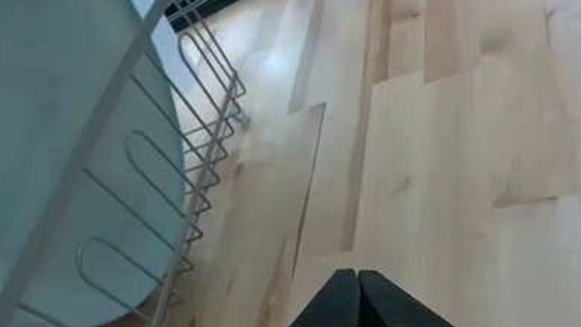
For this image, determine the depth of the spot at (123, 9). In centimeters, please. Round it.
I'd say 32 centimeters.
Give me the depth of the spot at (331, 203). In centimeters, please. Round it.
Depth: 34 centimeters.
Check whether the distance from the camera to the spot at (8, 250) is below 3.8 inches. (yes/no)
No.
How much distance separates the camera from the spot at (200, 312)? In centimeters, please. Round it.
Around 34 centimeters.
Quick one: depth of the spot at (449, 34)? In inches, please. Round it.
That's 15 inches.
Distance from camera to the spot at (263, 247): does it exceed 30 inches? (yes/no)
No.
